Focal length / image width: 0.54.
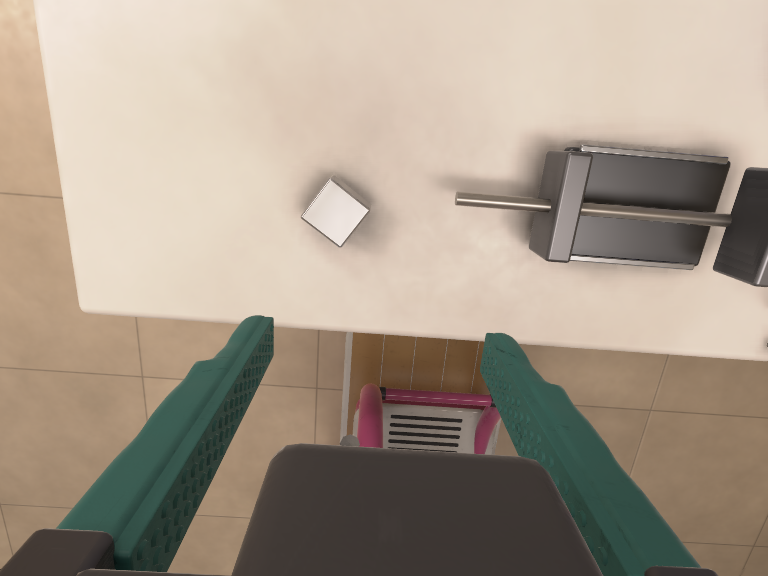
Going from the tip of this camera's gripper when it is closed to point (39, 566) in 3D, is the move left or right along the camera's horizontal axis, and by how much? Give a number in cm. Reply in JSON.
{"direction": "left", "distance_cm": 4.8}

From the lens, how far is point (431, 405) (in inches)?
48.81

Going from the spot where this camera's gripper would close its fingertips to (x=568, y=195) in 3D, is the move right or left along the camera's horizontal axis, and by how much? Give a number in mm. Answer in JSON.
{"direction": "right", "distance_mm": 180}

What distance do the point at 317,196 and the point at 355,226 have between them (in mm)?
50

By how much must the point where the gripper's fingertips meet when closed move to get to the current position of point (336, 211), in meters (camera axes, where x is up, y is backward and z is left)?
(0.103, -0.288, 0.049)

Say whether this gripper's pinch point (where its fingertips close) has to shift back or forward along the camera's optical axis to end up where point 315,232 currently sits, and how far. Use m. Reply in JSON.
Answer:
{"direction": "forward", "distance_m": 0.333}

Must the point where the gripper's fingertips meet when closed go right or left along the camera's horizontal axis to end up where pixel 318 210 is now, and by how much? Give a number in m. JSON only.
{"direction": "left", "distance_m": 0.068}

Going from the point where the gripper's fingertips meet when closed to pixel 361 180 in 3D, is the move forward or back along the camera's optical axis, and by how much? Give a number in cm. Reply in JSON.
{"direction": "forward", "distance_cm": 31.5}

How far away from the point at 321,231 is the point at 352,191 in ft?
0.183

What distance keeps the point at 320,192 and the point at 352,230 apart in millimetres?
52

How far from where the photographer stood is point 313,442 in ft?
5.176

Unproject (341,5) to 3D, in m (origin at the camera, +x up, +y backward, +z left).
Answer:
(0.282, -0.429, 0.042)

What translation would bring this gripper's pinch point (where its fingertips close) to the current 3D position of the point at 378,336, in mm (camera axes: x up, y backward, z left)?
(-118, -1070, 14)

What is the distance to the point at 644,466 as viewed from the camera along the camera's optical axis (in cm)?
162.5

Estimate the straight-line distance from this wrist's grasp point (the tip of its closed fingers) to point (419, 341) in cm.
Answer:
108.9

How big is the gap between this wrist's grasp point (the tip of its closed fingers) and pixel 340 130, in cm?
35.8

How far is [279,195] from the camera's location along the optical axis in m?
0.487

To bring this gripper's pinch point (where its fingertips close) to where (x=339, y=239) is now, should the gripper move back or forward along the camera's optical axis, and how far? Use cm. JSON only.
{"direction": "forward", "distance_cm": 29.7}

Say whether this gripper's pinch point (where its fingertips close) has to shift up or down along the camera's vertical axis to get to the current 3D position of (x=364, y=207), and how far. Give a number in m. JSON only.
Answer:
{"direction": "up", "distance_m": 0.107}

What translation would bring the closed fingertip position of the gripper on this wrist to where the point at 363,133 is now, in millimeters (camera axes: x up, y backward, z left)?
(190, -299, 20)
